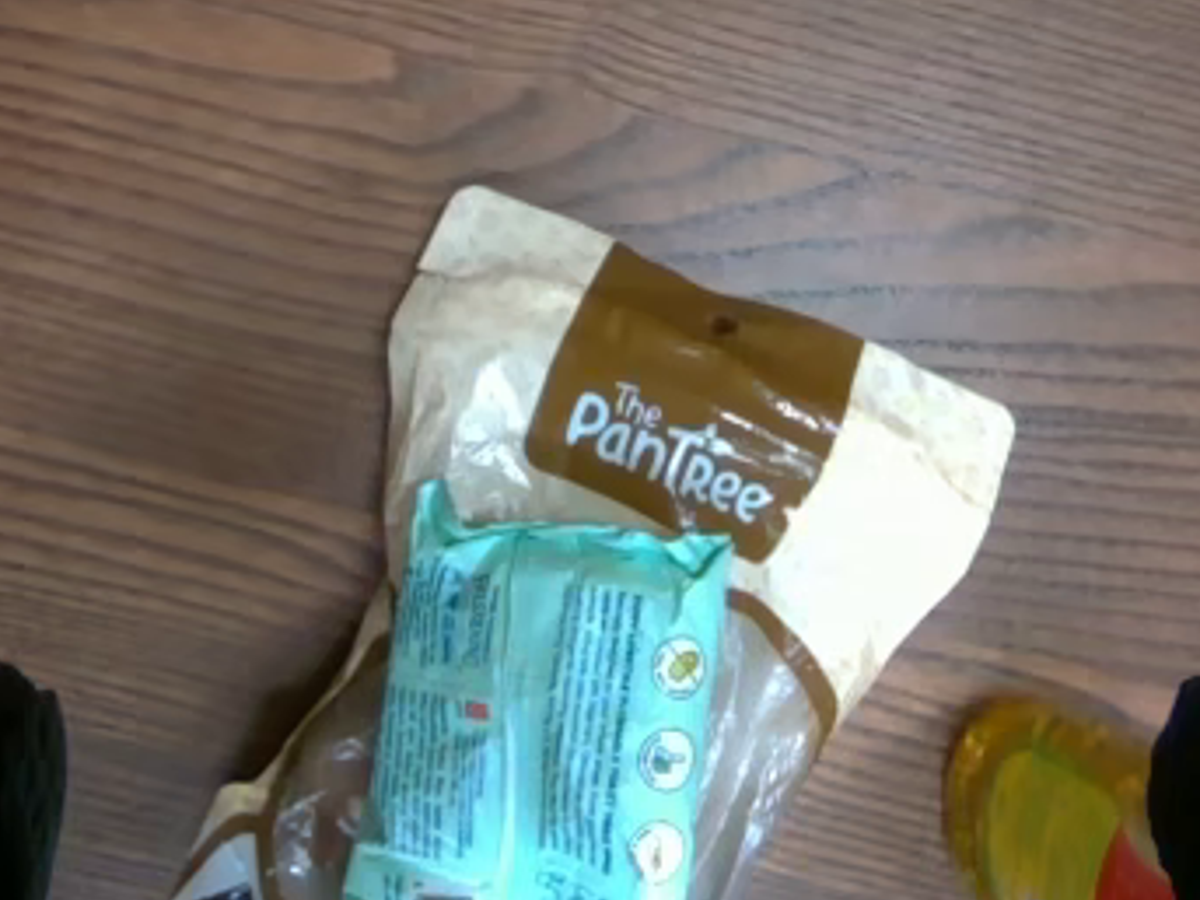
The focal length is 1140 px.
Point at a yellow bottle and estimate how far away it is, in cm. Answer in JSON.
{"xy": [1047, 817], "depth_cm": 25.5}
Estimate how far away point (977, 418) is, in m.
0.285
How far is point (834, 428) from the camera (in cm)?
27.3
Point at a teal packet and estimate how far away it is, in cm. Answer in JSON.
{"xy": [526, 838], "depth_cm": 24.4}
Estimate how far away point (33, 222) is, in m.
0.298
